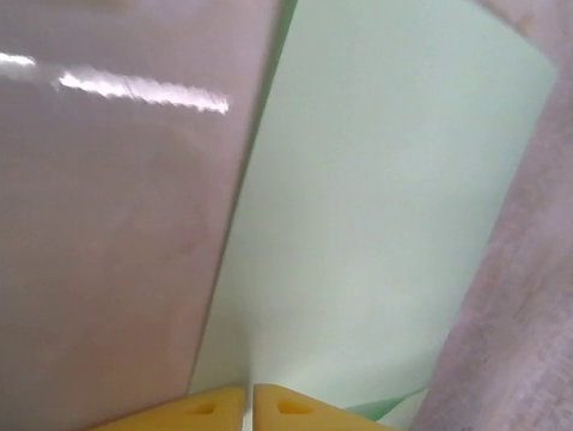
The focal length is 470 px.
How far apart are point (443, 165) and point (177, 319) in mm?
73

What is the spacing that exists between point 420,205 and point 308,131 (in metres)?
0.04

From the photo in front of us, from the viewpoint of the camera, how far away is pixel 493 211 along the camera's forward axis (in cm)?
14.4

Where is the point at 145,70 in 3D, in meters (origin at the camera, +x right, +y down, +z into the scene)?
(-0.017, -0.018, 0.057)

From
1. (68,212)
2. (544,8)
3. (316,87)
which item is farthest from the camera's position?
(544,8)

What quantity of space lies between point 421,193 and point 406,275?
0.02 meters

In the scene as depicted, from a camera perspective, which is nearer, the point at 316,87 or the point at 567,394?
the point at 316,87

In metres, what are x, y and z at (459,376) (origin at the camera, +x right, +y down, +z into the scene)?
(0.064, 0.060, 0.178)

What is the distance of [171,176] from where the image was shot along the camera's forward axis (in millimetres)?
64

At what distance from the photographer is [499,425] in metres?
0.25

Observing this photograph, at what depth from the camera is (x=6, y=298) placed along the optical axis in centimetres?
5.4

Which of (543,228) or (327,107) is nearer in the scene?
(327,107)

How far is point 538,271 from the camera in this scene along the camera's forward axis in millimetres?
195

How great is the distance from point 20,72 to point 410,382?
137 millimetres

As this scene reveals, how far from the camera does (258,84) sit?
6.9 cm

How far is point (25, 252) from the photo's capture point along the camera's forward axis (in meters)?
0.05

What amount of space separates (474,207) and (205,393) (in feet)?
0.30

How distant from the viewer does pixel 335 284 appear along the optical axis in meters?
0.10

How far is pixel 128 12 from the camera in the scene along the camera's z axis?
0.05 metres

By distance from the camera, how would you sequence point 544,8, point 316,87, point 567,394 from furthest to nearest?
1. point 567,394
2. point 544,8
3. point 316,87

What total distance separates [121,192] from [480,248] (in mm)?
119

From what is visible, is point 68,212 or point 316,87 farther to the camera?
point 316,87

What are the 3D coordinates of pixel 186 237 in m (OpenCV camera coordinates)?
(-0.015, 0.003, 0.070)
